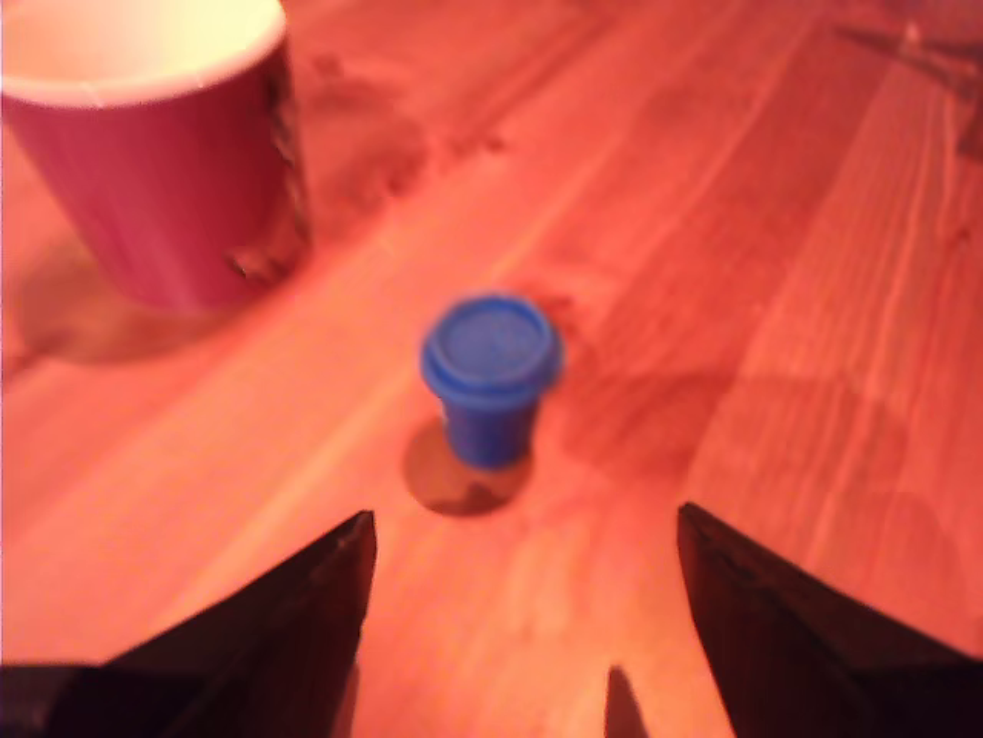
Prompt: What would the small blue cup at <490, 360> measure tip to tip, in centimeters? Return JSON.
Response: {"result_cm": 4.5}

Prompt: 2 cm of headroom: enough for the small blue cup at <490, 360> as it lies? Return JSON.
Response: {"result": false}

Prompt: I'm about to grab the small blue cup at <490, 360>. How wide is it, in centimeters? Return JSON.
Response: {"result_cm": 3.1}

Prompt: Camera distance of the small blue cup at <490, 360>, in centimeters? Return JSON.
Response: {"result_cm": 16.6}

